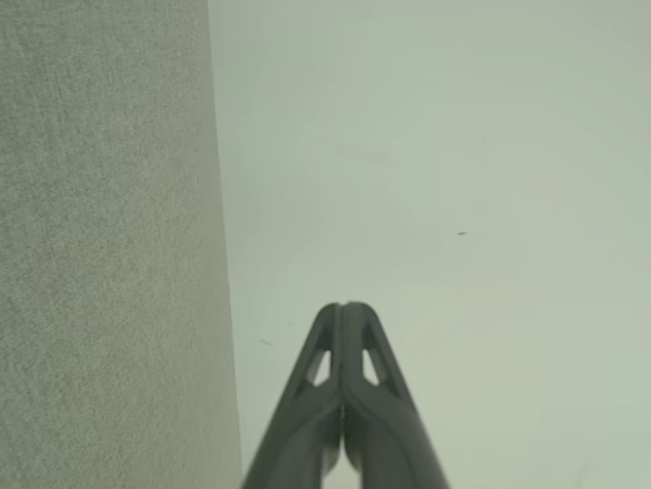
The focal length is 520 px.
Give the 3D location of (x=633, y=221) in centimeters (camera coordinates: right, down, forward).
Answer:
(33.1, -2.5, 54.5)

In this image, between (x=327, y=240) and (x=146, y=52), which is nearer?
(x=146, y=52)

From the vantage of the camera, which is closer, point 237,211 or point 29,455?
point 29,455

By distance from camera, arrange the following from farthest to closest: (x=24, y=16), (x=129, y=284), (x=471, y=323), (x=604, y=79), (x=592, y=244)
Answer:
(x=471, y=323) > (x=592, y=244) > (x=604, y=79) > (x=129, y=284) > (x=24, y=16)

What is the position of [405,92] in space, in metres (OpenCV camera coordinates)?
(0.081, -0.156, 0.531)

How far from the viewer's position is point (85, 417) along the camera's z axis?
20.4cm

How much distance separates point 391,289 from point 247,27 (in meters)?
0.334

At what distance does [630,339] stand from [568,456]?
0.670 feet

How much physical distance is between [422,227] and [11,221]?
19.08 inches

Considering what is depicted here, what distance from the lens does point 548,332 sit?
61.8 cm

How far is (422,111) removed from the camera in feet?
1.764

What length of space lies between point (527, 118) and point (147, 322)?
1.422 ft

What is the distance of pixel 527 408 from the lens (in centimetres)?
67.0

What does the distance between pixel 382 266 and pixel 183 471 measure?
1.145 feet

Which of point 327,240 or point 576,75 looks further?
point 327,240

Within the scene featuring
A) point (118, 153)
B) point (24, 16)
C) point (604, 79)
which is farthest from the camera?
point (604, 79)

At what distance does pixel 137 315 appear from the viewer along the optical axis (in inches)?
9.72

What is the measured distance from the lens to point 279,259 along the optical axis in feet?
2.077

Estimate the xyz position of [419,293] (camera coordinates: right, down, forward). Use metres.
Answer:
(0.114, 0.059, 0.626)

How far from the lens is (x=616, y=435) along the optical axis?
0.667 m

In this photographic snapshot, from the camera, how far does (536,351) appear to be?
63.2 centimetres

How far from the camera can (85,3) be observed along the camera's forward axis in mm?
178
